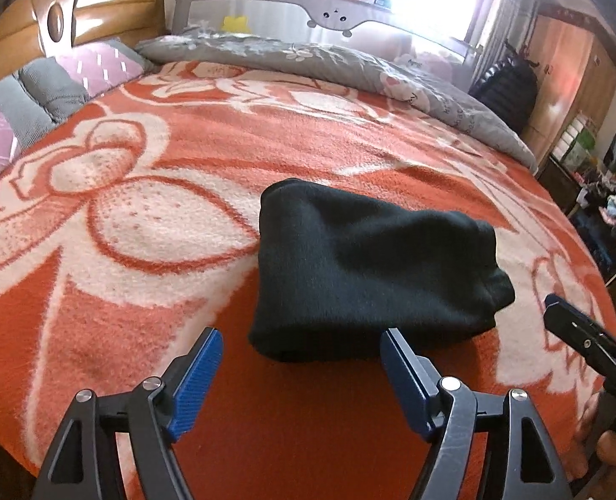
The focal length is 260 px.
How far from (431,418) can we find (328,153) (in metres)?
0.434

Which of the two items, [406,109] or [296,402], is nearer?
[296,402]

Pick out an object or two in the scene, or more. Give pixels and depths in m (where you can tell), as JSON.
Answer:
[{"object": "wooden headboard", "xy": [74, 17]}, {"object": "grey flowered quilt", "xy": [348, 68], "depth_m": 0.783}, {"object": "grey bed rail", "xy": [327, 17]}, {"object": "dark pants", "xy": [369, 269], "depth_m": 0.191}]

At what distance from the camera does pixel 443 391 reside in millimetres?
67

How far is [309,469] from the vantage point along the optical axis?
0.135 m

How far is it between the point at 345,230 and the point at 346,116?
1.679 feet

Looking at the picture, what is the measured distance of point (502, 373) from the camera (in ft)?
0.682

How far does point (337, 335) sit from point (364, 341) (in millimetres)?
24

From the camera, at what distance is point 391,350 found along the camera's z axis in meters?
0.101

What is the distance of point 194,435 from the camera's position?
0.442ft

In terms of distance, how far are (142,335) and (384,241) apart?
216mm

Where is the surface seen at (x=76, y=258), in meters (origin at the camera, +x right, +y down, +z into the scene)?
(-0.257, 0.005, 0.204)

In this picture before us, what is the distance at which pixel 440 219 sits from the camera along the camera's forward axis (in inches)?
8.51

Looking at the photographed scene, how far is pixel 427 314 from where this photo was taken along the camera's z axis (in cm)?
16.8

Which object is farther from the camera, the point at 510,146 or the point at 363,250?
the point at 510,146

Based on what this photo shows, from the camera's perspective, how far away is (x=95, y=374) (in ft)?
0.454

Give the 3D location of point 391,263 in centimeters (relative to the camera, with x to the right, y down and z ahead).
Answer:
(6.6, 1.0, 19.6)

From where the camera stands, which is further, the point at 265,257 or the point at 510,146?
the point at 510,146
